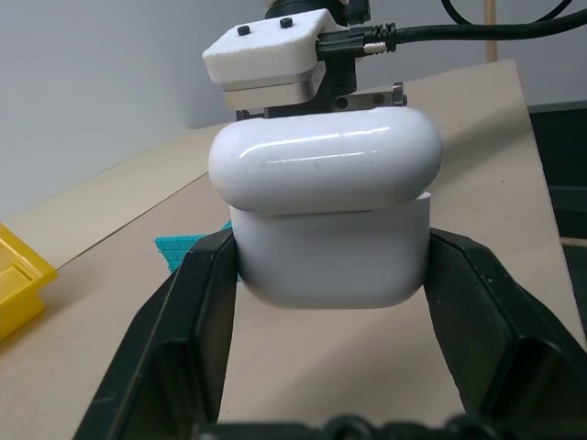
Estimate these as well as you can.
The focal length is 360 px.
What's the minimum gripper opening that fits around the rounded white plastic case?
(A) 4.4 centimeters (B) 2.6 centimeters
A
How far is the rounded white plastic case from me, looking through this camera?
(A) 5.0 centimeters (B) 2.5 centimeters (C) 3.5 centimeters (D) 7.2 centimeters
D
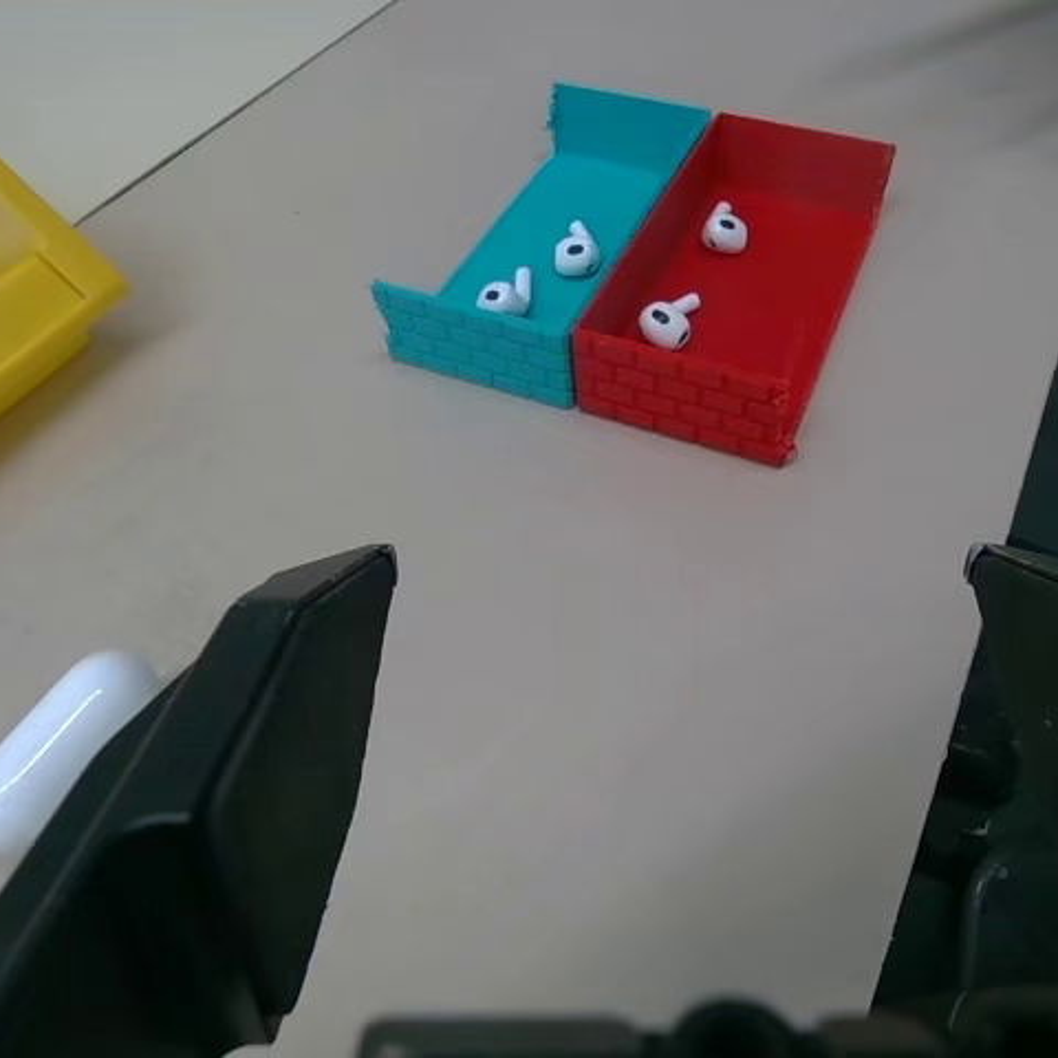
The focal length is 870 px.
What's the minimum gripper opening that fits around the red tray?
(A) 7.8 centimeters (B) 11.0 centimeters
A
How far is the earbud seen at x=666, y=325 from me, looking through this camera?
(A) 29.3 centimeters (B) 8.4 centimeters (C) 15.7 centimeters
A
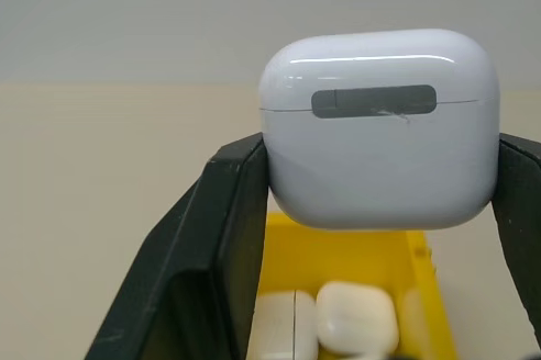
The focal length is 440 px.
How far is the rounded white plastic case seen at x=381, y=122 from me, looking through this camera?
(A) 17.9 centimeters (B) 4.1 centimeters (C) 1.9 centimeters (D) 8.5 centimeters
D
